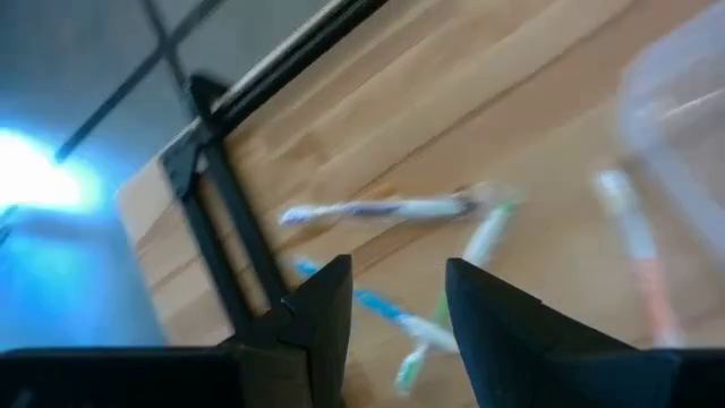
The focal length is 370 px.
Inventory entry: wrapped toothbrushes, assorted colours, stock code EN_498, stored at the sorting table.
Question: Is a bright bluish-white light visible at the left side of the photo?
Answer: Yes, a bright bluish-white light is visible at the left side.

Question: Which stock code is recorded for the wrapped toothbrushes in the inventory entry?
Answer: EN_498

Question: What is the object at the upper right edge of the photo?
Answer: A translucent plastic container

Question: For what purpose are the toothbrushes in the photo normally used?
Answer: Cleaning teeth

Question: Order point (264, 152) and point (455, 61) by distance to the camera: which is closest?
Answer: Point (455, 61)

